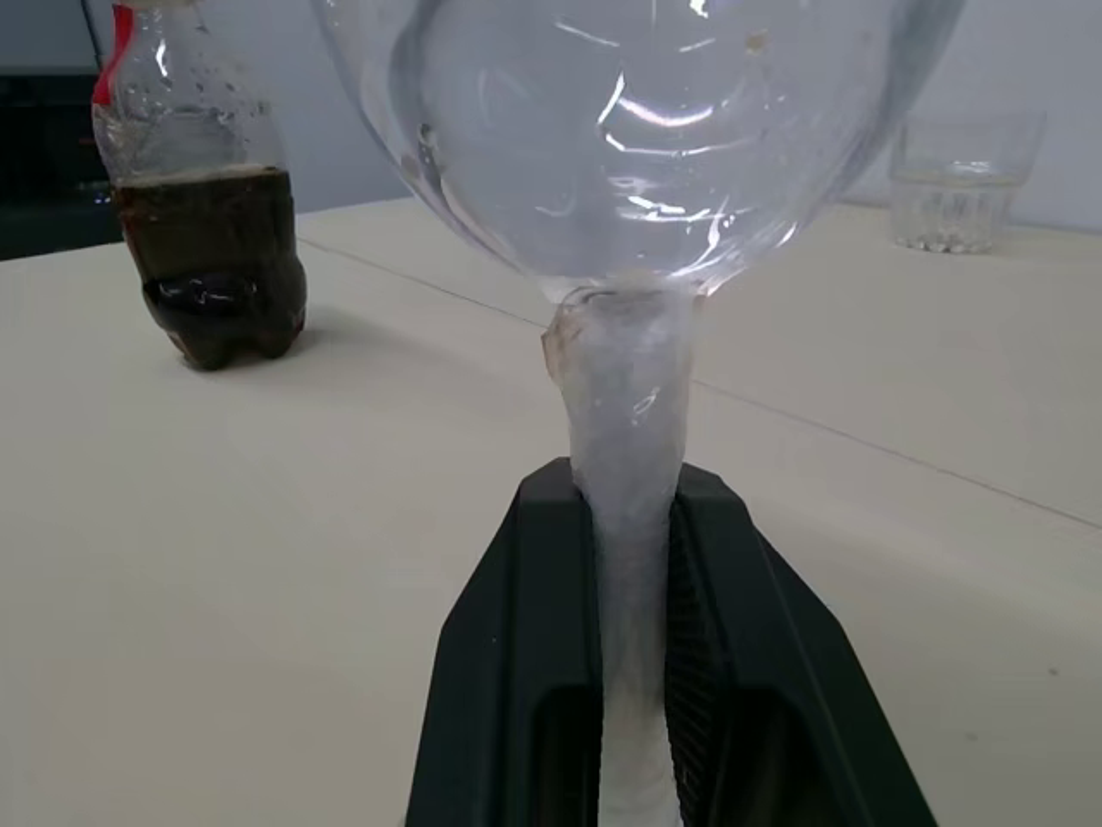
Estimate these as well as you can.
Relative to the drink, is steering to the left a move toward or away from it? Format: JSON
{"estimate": "toward"}
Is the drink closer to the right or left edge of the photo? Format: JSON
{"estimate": "left"}
